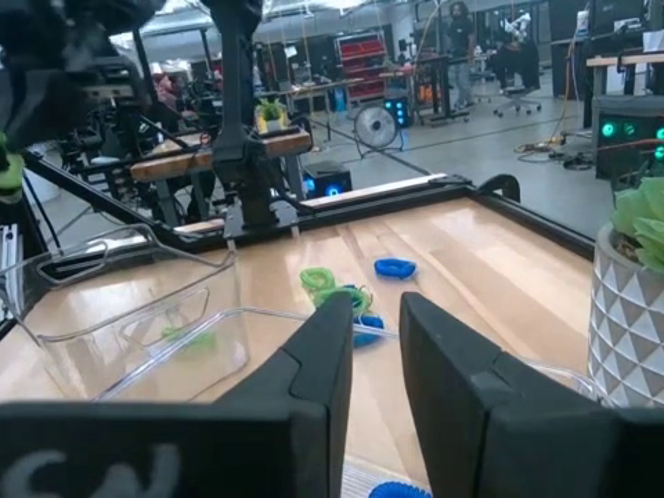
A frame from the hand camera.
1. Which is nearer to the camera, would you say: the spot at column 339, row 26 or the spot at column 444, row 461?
Pretty sure it's the spot at column 444, row 461.
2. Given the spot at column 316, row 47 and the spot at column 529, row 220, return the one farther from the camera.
The spot at column 316, row 47 is more distant.
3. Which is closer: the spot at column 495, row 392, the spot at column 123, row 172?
The spot at column 495, row 392, it seems.
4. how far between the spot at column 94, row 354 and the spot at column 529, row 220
Best guess: 0.584m.
